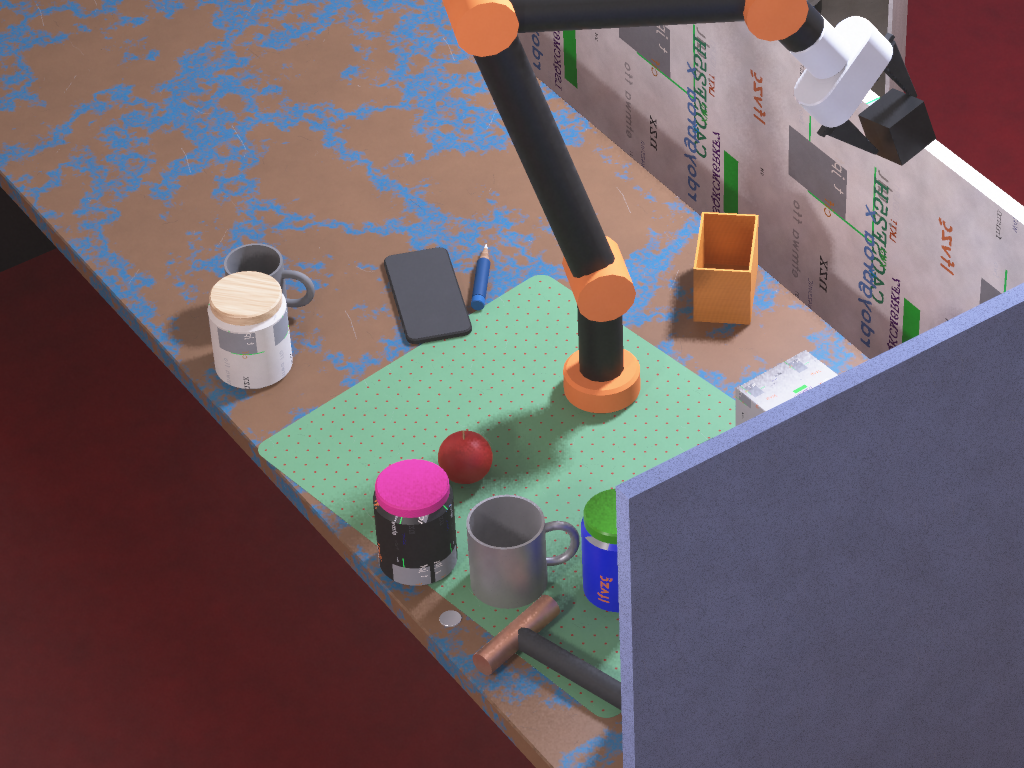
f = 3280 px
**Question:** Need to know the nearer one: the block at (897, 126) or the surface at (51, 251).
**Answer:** Going with the block at (897, 126).

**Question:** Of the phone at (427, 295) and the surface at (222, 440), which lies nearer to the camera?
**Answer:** Looks like the phone at (427, 295).

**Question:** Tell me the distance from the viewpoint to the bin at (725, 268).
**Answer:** The camera is 12.7 ft from the bin at (725, 268).

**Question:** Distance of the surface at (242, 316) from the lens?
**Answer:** 12.1 ft or so.

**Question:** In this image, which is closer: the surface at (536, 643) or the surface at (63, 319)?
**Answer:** The surface at (536, 643).

